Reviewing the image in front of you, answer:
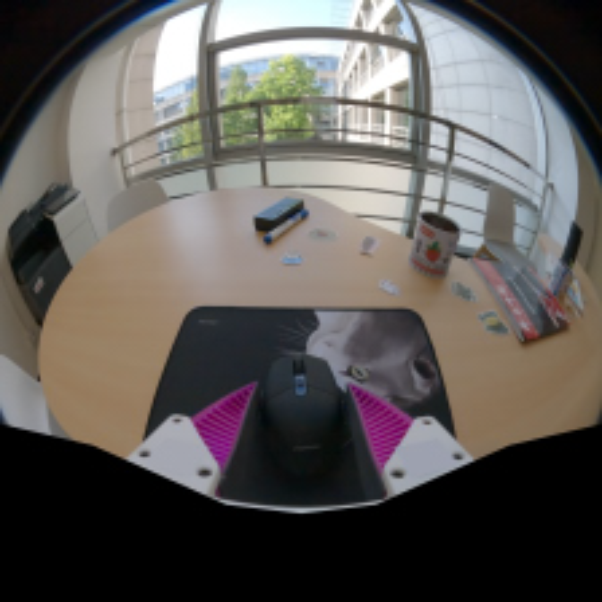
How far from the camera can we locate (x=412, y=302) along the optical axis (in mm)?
293

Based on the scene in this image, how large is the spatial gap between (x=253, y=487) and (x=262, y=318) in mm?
188

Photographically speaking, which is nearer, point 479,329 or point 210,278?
point 479,329

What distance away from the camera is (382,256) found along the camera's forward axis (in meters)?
0.373

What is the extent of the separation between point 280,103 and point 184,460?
1.644 metres

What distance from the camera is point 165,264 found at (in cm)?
37.8

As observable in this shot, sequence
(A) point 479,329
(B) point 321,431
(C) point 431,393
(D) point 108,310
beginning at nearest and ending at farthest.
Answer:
(B) point 321,431 < (C) point 431,393 < (A) point 479,329 < (D) point 108,310

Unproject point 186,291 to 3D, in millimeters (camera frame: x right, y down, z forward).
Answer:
(-170, -13, 320)

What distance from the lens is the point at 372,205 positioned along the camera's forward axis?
1.579m

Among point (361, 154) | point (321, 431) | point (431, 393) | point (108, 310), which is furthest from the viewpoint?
point (361, 154)

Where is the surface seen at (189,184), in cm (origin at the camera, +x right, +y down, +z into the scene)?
(-90.2, -93.5, 157.1)

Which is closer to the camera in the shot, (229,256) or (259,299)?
(259,299)

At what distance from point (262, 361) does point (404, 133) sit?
5.658 feet

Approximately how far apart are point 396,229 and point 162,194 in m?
1.622

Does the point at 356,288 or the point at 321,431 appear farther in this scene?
the point at 356,288

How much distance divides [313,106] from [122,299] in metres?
1.536

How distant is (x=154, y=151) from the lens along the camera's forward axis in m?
1.330

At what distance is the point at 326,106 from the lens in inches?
43.91

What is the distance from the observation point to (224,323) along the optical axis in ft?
0.887

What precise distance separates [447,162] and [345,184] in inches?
31.20

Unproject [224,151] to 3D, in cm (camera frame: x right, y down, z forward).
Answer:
(-57.0, -109.7, 141.7)

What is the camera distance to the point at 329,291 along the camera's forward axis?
31.2 cm

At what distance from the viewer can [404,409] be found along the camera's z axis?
0.186m
